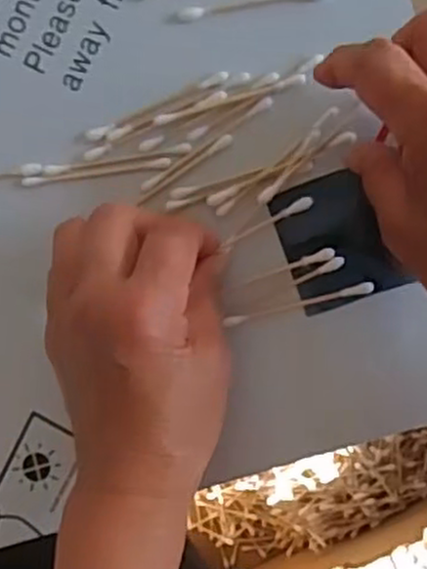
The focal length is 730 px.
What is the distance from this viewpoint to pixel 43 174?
36.2cm

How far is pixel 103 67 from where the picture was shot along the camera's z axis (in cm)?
35.9

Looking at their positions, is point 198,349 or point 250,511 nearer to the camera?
point 198,349

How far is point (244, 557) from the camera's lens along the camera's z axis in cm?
78.5

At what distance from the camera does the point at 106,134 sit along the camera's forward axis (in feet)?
1.169

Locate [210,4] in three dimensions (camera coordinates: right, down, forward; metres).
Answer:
(-0.001, -0.131, 0.349)

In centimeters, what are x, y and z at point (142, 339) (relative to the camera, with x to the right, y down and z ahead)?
(-2.7, 2.1, 27.8)

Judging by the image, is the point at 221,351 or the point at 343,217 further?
the point at 343,217

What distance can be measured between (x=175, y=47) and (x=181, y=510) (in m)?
0.211

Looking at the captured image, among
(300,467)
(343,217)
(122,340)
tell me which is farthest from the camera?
(300,467)

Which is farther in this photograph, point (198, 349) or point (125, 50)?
point (125, 50)

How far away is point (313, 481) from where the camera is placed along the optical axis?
71.5 cm

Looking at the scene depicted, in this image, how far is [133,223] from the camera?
12.17 inches

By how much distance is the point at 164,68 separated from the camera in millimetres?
353

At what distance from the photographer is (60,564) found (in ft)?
0.973

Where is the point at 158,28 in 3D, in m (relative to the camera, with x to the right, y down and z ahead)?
(-0.025, -0.120, 0.353)

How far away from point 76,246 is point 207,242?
0.056 metres

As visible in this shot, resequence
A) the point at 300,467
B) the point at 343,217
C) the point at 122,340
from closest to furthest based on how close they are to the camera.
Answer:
the point at 122,340 → the point at 343,217 → the point at 300,467

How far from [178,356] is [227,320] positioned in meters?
0.066

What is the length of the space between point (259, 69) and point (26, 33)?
0.115 metres

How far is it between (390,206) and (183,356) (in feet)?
0.326

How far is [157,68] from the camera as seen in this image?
0.354 metres

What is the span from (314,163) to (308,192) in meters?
0.014
